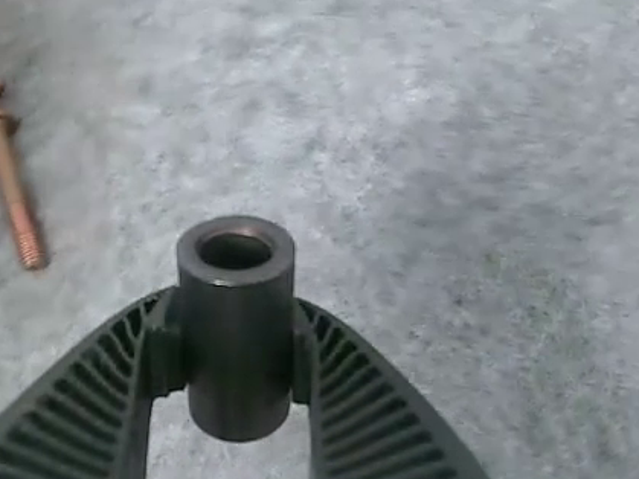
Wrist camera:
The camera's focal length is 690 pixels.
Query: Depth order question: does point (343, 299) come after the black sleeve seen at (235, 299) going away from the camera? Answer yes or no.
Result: Yes
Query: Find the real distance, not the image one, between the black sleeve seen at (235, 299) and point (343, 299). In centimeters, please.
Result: Close to 15.1 cm.
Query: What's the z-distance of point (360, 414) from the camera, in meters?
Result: The camera is 0.098 m from point (360, 414).
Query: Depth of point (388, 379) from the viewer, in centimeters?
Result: Its depth is about 10.4 cm.
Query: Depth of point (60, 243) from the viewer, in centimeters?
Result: The depth is 27.0 cm.
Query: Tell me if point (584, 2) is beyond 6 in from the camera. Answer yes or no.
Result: Yes
